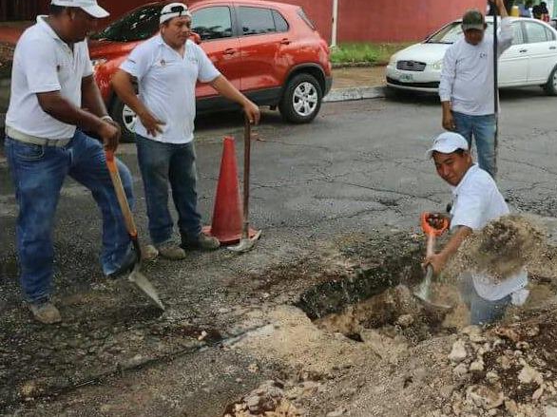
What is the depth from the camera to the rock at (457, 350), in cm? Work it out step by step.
Edge pixels: (458, 339), (458, 362)
Real span parallel to the image plane ≈ 9.9 cm
Span in the image = 362 - 339 = 23 px
Focal length ≈ 770 px
Distance from the camera = focal length × real span / span in the image = 770 × 9.9 / 23 = 331.4 cm
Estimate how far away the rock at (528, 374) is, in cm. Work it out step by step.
Edge pixels: (517, 377), (542, 377)
Real span parallel to the image plane ≈ 10.2 cm
Span in the image = 542 - 517 = 25 px
Distance from the camera = focal length × real span / span in the image = 770 × 10.2 / 25 = 314.2 cm
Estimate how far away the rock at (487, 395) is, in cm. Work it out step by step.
Edge pixels: (466, 389), (502, 404)
Real span parallel to the image plane ≈ 15.5 cm
Span in the image = √((502 - 466)² + (404 - 389)²) = 39 px
Distance from the camera = focal length × real span / span in the image = 770 × 15.5 / 39 = 306.0 cm
